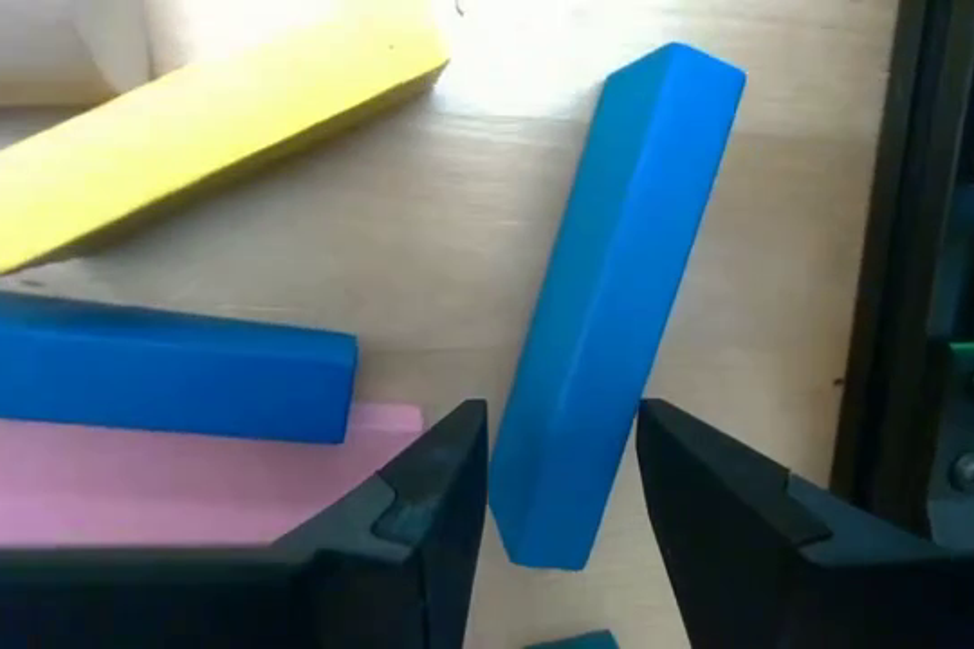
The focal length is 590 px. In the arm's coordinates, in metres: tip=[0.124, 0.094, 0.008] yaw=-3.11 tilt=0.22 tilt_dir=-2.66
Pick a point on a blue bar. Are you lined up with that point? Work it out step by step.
Blue bar: at (612, 296)
Where the gripper would land: (572, 420)
Gap right in the picture ≈ 0.005 m
Gap up in the picture ≈ 0.025 m
Picture right, in the arm's axes = (cos(yaw), sin(yaw)) = (cos(-3.11), sin(-3.11)) = (-1.000, -0.032)
Picture up, in the arm's axes = (-sin(yaw), cos(yaw)) = (0.032, -1.000)
Move = gap right × picture right + gap up × picture up = 0.005 × (-1.000, -0.032) + 0.025 × (0.032, -1.000) = (-0.004, -0.025) m
Goal = tip + move = (0.124, 0.094) + (-0.004, -0.025) = (0.120, 0.069) m
Length of the move = √((-0.004)² + (-0.025)²) = 0.025 m
Lined up (within 0.02 m)? 0.025 ≥ 0.02, so no
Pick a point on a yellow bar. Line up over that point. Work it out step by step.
Yellow bar: at (193, 132)
Where the gripper would land: (572, 420)
Gap right in the picture ≈ -0.057 m
Gap up in the picture ≈ 0.050 m
Picture right, in the arm's axes = (cos(yaw), sin(yaw)) = (cos(-3.11), sin(-3.11)) = (-1.000, -0.032)
Picture up, in the arm's axes = (-sin(yaw), cos(yaw)) = (0.032, -1.000)
Move = gap right × picture right + gap up × picture up = -0.057 × (-1.000, -0.032) + 0.050 × (0.032, -1.000) = (0.059, -0.048) m
Goal = tip + move = (0.124, 0.094) + (0.059, -0.048) = (0.183, 0.046) m
Length of the move = √(0.059² + (-0.048)²) = 0.076 m
Already lined up (within 0.02 m)? 0.076 ≥ 0.02, so no
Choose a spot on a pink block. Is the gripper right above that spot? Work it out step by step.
Pink block: at (139, 496)
Where the gripper would land: (572, 420)
Gap right in the picture ≈ -0.075 m
Gap up in the picture ≈ -0.009 m
Picture right, in the arm's axes = (cos(yaw), sin(yaw)) = (cos(-3.11), sin(-3.11)) = (-1.000, -0.032)
Picture up, in the arm's axes = (-sin(yaw), cos(yaw)) = (0.032, -1.000)
Move = gap right × picture right + gap up × picture up = -0.075 × (-1.000, -0.032) + (-0.009) × (0.032, -1.000) = (0.075, 0.011) m
Goal = tip + move = (0.124, 0.094) + (0.075, 0.011) = (0.199, 0.105) m
Length of the move = √(0.075² + 0.011²) = 0.076 m
Lined up (within 0.02 m)? 0.076 ≥ 0.02, so no
